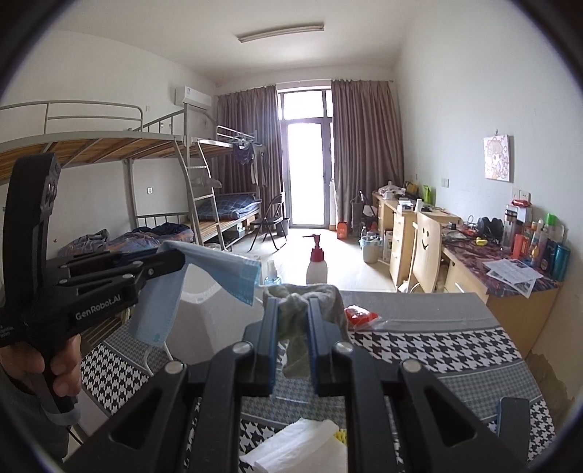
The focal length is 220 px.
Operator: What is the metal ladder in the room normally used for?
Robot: climbing to the top bunk
Operator: What's the front-to-back distance from the houndstooth tabletop at 419,344 to pixel 378,93, relative to the camera? No need to be exact.
Robot: Pixel 378,93 is 8 ft farther back.
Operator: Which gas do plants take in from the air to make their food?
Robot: carbon dioxide
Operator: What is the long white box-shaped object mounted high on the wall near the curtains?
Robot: It is an air conditioner.
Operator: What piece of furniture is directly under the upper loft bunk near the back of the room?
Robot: a lower bed
